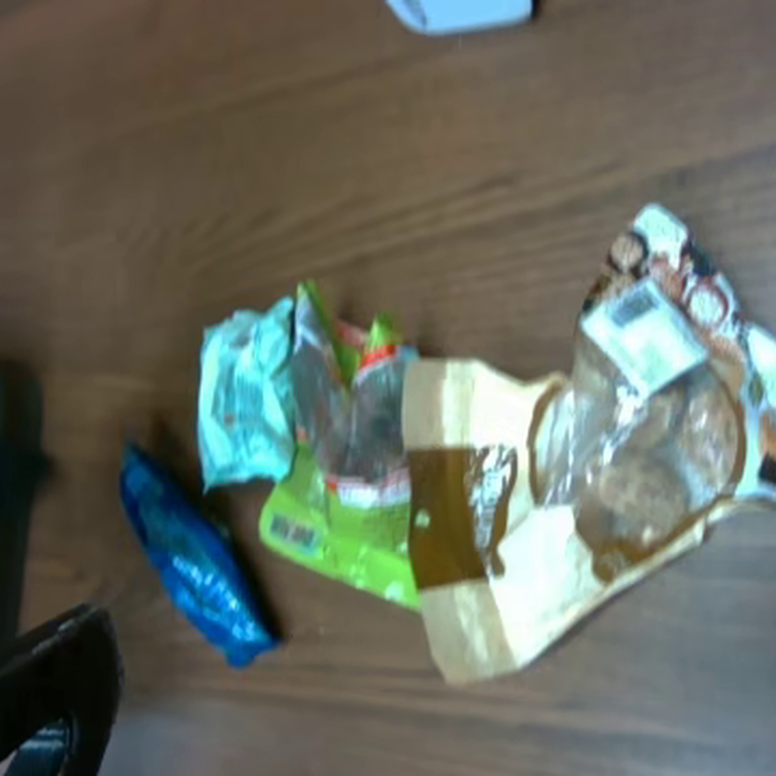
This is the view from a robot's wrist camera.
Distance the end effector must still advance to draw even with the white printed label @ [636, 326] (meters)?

approximately 0.230 m

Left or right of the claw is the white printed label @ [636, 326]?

right

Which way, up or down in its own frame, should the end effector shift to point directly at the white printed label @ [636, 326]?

down

